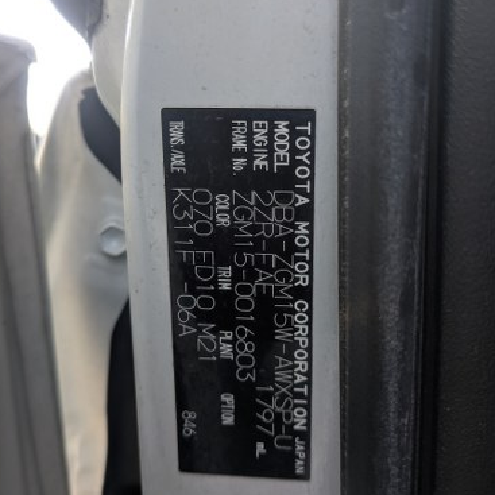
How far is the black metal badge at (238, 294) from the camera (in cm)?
16.3
